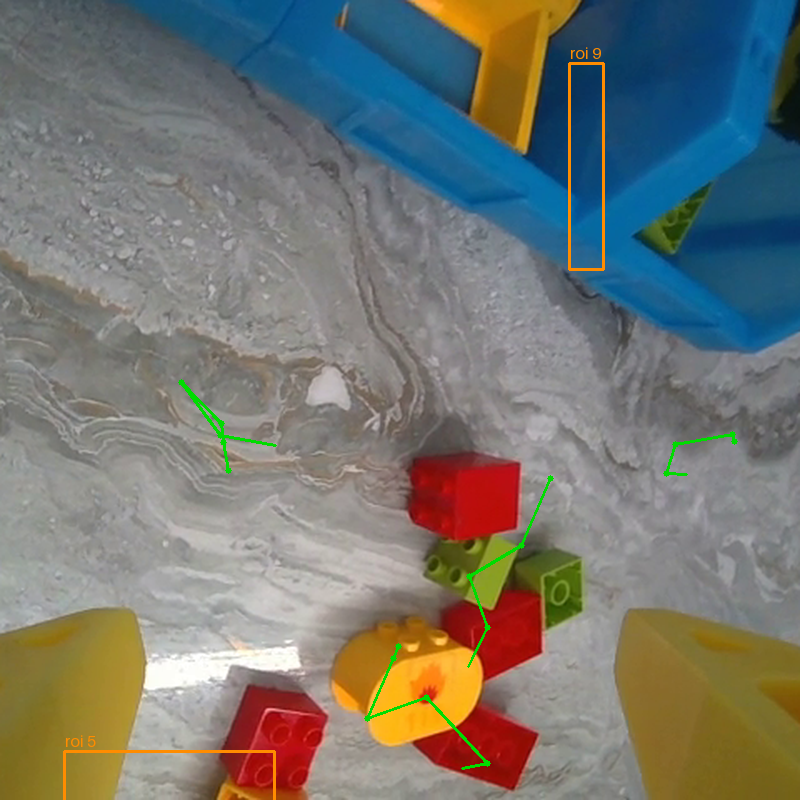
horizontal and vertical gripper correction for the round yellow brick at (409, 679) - 1 cm right, 15 cm down
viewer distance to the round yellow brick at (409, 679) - 28 cm
